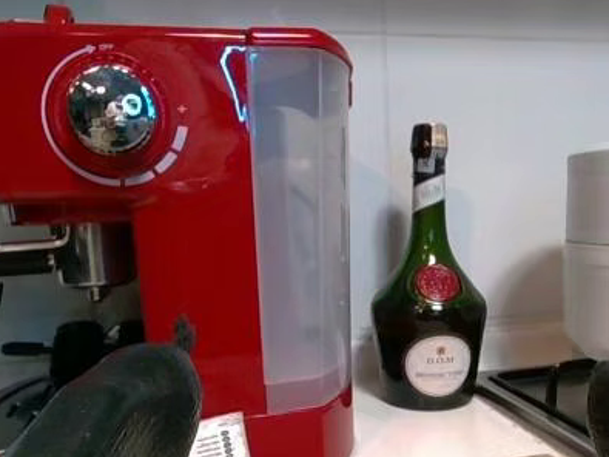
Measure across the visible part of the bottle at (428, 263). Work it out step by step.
Actual size ≈ 24.0 cm
Opposite edges: (428, 124), (428, 409)
Apparent size = 409 − 124 = 285 px
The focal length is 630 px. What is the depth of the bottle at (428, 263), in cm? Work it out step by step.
Depth = focal length × actual size / apparent size = 630 × 24.0 / 285 = 53.1 cm
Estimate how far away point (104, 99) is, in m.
0.33
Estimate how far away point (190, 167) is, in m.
0.35
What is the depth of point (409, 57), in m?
0.60
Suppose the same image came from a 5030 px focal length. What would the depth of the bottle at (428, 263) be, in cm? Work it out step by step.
Depth = focal length × actual size / apparent size = 5030 × 24.0 / 285 = 423.6 cm
